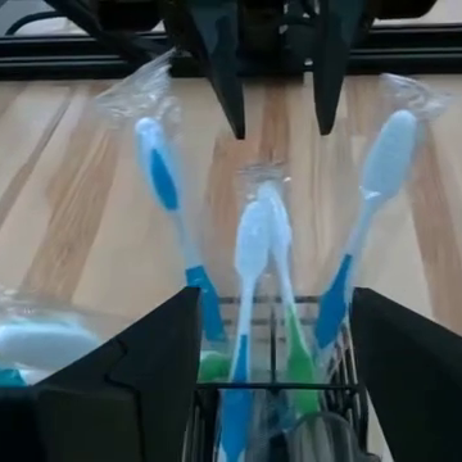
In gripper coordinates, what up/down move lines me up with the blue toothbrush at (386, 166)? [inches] Up 1.1 in.
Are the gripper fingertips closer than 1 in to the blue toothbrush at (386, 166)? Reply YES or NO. NO.
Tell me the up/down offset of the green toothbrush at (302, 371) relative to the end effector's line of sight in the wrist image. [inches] Down 2.3 in.
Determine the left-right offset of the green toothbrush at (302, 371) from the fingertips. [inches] Right 0.6 in.
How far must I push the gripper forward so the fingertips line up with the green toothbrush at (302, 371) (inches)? Around 1.7 in.
